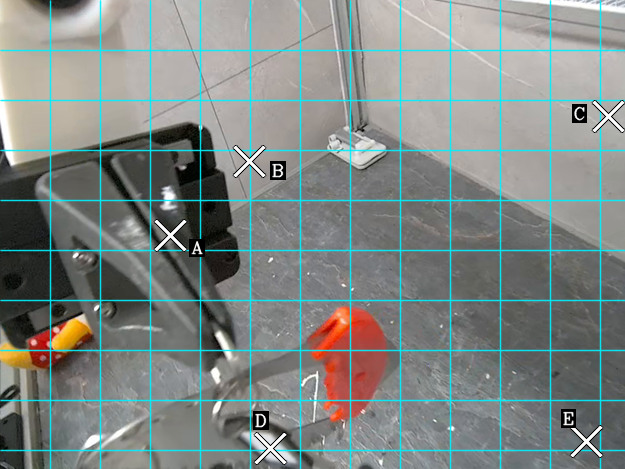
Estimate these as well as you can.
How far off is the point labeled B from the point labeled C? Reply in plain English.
Around 56.0cm, point to point.
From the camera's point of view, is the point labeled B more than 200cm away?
No
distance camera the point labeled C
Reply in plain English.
47.1cm.
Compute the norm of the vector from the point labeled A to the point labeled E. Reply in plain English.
About 43.1cm.
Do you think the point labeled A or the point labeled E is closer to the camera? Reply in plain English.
Pretty sure it's the point labeled A.
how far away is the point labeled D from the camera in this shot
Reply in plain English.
It's about 10.7cm away.
